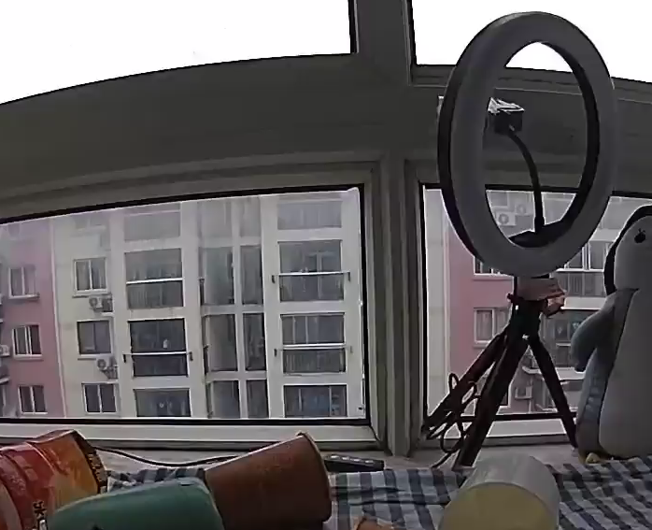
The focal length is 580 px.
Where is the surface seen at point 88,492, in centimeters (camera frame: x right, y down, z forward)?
(-18.3, 16.6, 38.7)

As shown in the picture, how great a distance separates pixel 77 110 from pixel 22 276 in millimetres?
241

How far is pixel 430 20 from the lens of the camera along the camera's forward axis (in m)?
0.673

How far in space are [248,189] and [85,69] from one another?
0.918ft

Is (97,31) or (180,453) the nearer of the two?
(180,453)

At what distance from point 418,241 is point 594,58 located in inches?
11.09

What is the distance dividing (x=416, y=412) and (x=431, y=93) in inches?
14.29

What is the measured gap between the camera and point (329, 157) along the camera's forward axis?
63.7cm

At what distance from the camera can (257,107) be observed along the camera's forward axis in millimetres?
638

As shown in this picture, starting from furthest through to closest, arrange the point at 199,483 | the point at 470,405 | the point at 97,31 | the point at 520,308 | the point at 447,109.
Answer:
the point at 97,31, the point at 470,405, the point at 520,308, the point at 447,109, the point at 199,483

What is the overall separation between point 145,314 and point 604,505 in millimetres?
571

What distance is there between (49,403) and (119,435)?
0.135m

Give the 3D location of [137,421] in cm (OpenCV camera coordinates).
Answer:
(-25.1, 20.1, 71.6)

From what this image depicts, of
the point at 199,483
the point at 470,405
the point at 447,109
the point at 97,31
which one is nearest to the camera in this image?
the point at 199,483

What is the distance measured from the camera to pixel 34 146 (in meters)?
0.653

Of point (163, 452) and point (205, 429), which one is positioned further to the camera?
point (205, 429)

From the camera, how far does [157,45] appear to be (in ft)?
2.219

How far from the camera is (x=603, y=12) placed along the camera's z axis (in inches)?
26.25

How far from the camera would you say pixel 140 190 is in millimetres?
673

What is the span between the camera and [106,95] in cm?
64.9

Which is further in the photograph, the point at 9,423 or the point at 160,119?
the point at 9,423

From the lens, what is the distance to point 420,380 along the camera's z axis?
0.639 metres

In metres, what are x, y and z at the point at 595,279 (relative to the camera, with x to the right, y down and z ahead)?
(0.342, 0.008, 0.681)
